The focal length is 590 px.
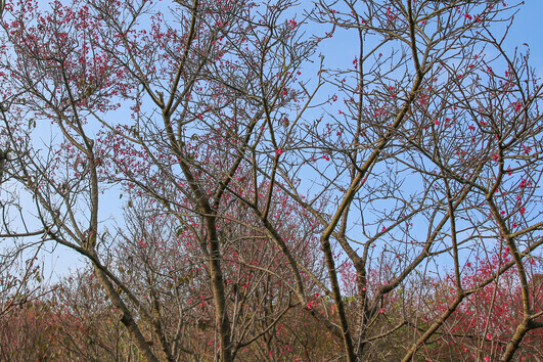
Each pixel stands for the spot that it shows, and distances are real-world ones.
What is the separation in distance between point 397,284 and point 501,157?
109cm

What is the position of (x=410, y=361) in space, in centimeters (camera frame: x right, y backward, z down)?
(92, -419, 119)

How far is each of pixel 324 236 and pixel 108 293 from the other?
10.3ft

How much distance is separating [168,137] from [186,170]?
517 mm

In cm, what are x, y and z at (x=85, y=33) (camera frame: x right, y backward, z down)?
(-222, -680, -176)

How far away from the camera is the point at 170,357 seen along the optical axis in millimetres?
6050

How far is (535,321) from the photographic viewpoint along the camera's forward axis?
10.9 feet

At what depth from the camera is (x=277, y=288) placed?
7968mm

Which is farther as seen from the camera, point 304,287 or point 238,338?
point 238,338

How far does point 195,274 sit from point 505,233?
4466 mm

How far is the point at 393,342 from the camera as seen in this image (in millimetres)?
9410

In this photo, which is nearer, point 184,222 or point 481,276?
point 184,222

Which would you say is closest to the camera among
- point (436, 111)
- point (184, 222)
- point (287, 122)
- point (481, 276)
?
point (436, 111)

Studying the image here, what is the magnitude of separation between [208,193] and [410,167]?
256 centimetres

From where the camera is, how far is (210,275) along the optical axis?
237 inches

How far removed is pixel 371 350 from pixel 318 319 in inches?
115

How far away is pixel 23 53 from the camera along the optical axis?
6704 mm

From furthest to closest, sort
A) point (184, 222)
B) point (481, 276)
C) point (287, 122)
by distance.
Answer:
point (481, 276) > point (184, 222) > point (287, 122)

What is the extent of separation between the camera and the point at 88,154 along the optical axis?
640cm

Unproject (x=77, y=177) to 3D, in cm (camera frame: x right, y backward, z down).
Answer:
(-205, -617, -4)

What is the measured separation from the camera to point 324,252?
396 centimetres

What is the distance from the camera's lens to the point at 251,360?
999cm

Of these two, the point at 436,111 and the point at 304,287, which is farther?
the point at 304,287
